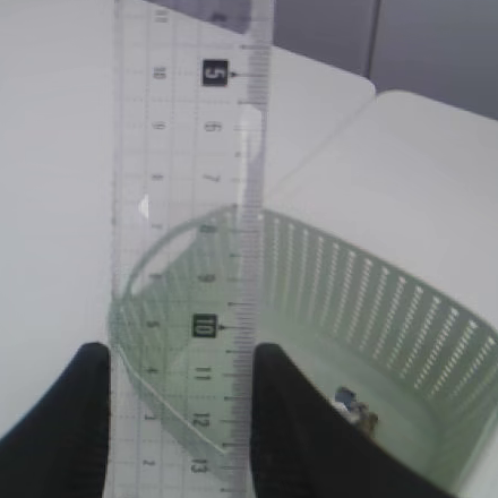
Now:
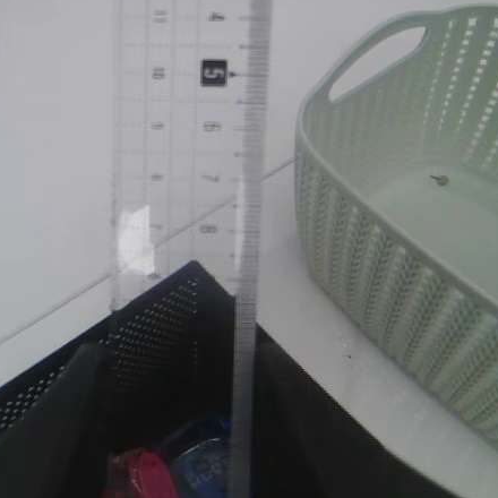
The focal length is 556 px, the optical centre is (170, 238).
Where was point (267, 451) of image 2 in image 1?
on the gripper
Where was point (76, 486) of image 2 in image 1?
on the gripper
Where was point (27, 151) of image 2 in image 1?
out of view
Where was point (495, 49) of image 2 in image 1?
hidden
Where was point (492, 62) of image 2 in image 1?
hidden
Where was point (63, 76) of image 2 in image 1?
out of view
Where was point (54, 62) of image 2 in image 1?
out of view
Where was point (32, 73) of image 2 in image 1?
out of view
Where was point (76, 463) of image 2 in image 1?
on the gripper
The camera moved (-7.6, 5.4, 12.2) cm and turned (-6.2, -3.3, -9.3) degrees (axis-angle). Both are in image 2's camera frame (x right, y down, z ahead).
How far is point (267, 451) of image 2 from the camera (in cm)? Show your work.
Same point in image 1: it moves with the camera, so can't triangulate
Depth ≈ 10.4 cm
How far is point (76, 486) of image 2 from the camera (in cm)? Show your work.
Same point in image 1: it moves with the camera, so can't triangulate
Depth ≈ 8.9 cm
